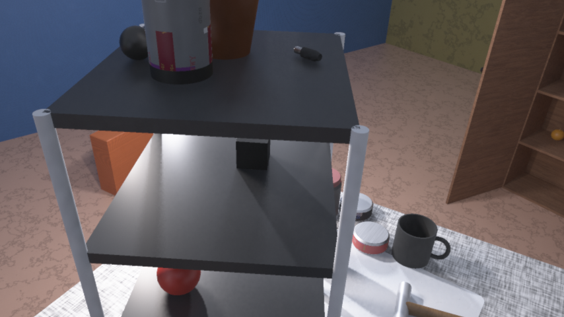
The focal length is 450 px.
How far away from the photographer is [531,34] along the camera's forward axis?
6.791ft

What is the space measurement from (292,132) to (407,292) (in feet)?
2.068

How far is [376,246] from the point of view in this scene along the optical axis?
39.93 inches

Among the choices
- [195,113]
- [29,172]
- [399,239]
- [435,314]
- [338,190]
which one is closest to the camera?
[195,113]

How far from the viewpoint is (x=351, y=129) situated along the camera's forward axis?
40.1 centimetres

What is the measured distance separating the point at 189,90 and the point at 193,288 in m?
0.336

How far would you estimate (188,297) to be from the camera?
0.669 m

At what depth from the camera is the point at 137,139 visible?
2.413 metres

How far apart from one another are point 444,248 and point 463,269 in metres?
0.070

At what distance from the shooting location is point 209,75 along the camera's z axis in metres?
0.494

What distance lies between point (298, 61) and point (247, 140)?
146mm

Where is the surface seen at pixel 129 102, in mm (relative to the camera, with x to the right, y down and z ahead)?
(-148, -54, 432)

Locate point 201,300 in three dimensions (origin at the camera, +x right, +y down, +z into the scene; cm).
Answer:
(-12.1, 21.3, 66.5)

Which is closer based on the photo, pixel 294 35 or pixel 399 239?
pixel 294 35

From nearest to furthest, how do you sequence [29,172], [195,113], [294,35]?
[195,113], [294,35], [29,172]

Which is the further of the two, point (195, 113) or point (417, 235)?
point (417, 235)

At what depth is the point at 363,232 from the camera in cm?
104.4

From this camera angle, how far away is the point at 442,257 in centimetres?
99.0

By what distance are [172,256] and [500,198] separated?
244.5cm

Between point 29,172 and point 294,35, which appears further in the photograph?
point 29,172

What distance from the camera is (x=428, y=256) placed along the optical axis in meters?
0.996

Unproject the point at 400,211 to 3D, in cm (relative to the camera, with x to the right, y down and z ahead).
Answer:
(63.6, 28.2, 239.8)

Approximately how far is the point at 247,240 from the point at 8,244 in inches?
79.01
